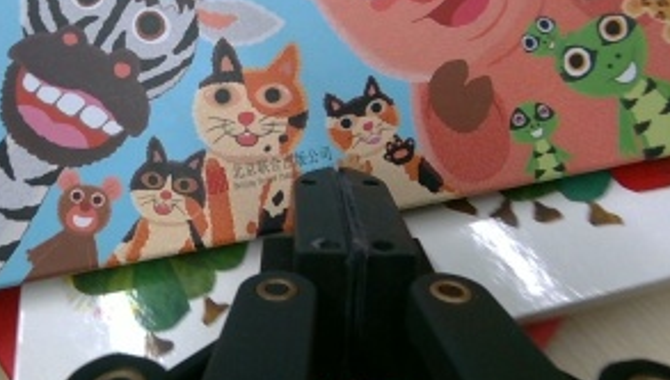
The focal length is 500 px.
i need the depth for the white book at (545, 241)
The camera is separated from the white book at (545, 241) by 11.1 cm.
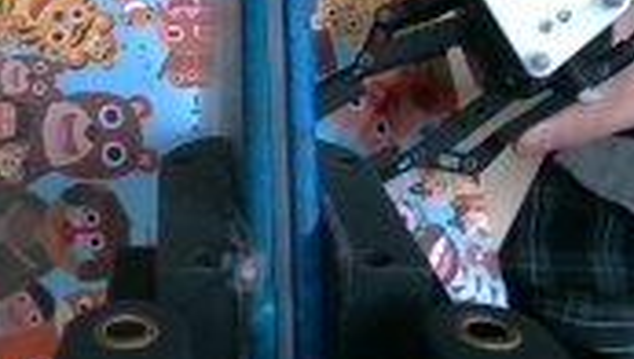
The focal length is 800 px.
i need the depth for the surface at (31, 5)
The camera is separated from the surface at (31, 5) by 36.1 cm.
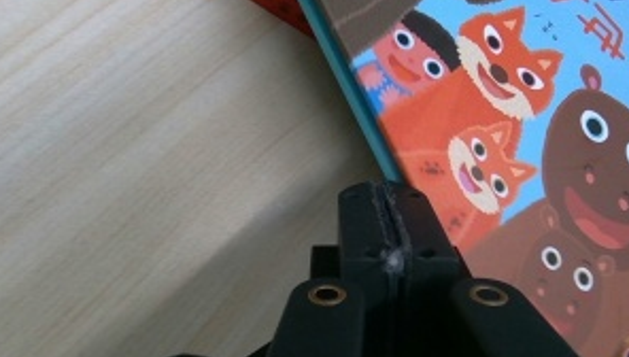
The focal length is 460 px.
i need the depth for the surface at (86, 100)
The camera is separated from the surface at (86, 100) by 11.7 cm.
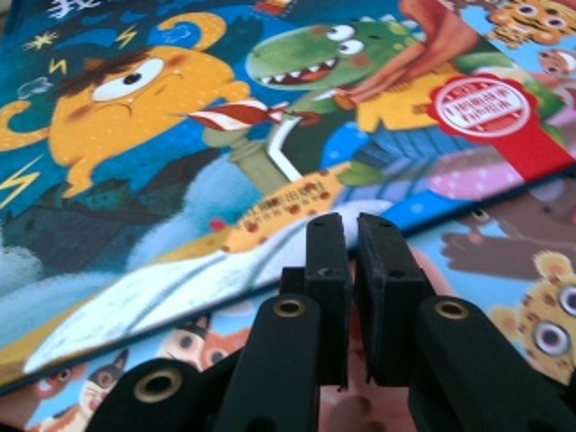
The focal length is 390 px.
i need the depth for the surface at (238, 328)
The camera is separated from the surface at (238, 328) by 9.7 cm.
